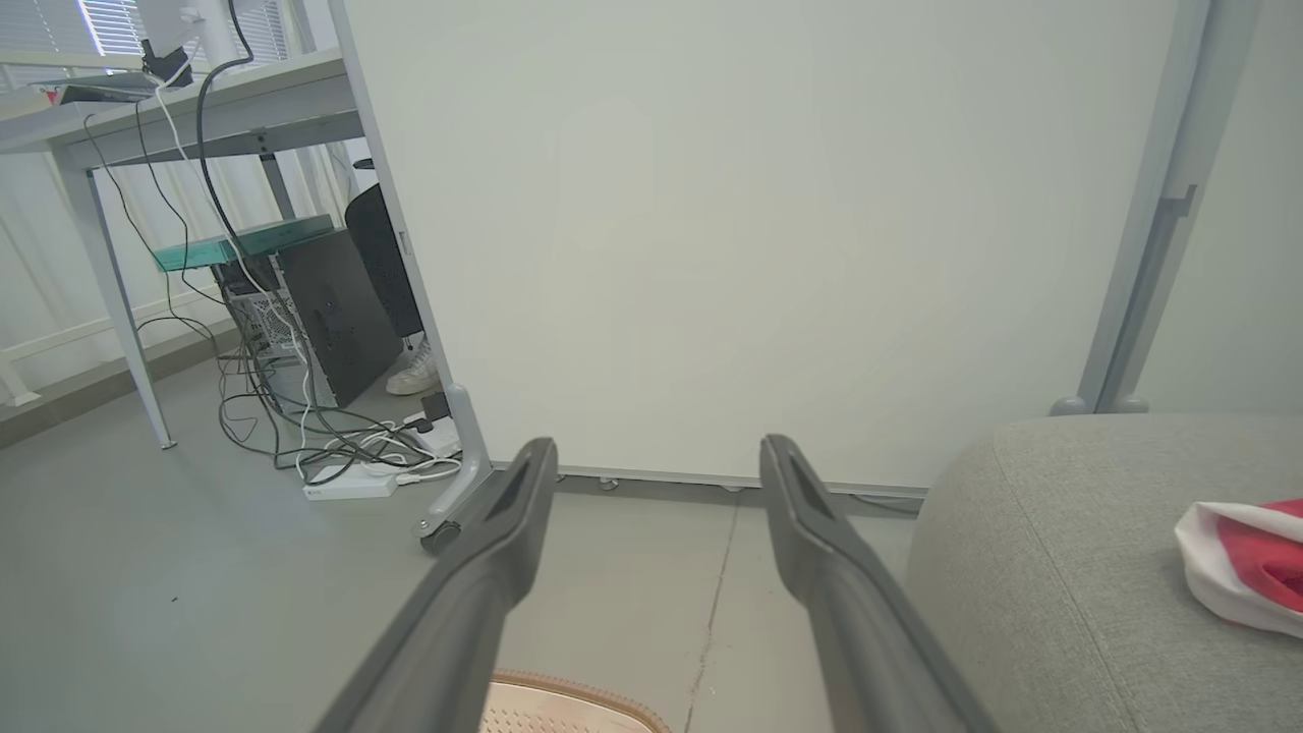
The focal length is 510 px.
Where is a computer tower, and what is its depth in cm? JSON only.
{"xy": [309, 273], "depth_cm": 132.8}
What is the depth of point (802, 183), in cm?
62.1
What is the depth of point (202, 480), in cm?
112.5
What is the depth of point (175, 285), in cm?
182.1
